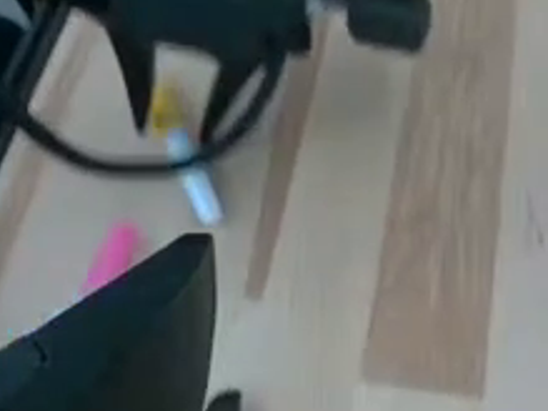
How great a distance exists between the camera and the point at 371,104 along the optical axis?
0.365 meters

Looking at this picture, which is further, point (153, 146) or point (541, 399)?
point (153, 146)

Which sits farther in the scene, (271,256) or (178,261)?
(271,256)

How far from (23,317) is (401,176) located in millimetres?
168

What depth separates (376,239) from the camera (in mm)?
333

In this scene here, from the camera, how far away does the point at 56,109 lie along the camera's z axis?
0.399 metres

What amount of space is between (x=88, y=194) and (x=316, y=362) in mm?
131

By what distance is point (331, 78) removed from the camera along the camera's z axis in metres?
0.376

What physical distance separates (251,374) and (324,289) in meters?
0.043

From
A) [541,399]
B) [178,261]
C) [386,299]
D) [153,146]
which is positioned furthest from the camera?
[153,146]

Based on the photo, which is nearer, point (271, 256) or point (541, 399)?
point (541, 399)

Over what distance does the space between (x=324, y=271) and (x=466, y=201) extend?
0.066 metres

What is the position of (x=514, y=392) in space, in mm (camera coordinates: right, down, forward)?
(87, 67, 295)

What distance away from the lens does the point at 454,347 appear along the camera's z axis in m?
0.307

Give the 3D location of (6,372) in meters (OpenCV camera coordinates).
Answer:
(-0.022, 0.014, 0.071)

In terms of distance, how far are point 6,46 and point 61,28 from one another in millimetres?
35

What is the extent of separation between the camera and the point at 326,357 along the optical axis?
0.316 m

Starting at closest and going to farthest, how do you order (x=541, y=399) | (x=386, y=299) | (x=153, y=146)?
(x=541, y=399), (x=386, y=299), (x=153, y=146)

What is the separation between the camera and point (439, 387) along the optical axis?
30.1 cm

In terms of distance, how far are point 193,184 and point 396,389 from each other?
122 millimetres

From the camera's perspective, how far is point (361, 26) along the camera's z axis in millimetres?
300

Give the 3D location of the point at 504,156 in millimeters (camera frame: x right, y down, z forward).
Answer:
(98, -21, 339)

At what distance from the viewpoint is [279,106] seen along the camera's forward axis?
0.374 meters
